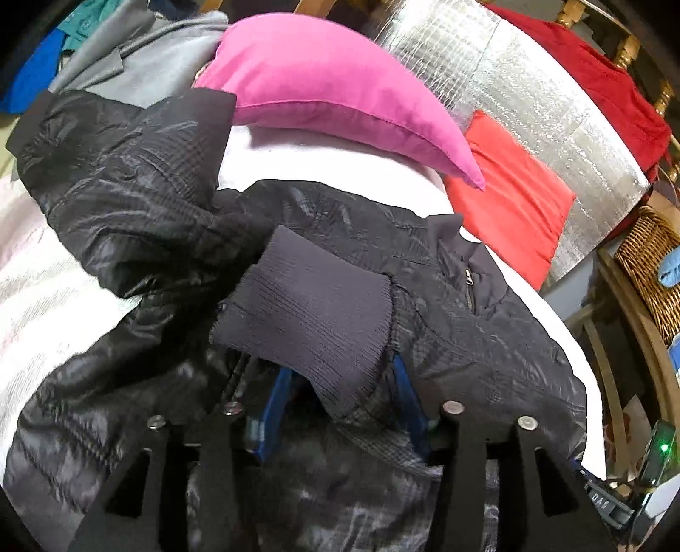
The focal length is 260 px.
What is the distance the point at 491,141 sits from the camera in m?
0.520

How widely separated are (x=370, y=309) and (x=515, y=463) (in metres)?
0.101

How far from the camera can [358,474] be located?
11.1cm

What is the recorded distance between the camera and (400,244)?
0.262 meters

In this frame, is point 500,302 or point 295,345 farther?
point 500,302

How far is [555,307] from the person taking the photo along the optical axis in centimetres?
80.5

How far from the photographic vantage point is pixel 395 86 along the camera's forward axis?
20.3 centimetres

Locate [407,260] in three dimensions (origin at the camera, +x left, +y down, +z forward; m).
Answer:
(-0.066, -0.030, 0.247)

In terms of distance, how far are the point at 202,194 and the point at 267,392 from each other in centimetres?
12.7

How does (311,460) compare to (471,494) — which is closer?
(471,494)

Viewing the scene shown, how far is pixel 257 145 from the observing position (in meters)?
0.278

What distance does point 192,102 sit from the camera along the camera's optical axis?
0.464 feet

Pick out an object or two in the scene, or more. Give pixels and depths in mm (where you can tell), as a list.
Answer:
- jacket (468,331)
- wicker basket (650,259)
- pink pillow (323,81): 178 mm
- grey garment (140,55)
- silver foil panel (531,98)

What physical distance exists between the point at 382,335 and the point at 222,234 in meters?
0.102

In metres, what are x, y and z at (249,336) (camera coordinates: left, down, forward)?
(0.039, 0.020, 0.108)

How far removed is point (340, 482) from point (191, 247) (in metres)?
0.142

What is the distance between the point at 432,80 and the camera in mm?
522

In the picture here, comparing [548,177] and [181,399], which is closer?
[181,399]
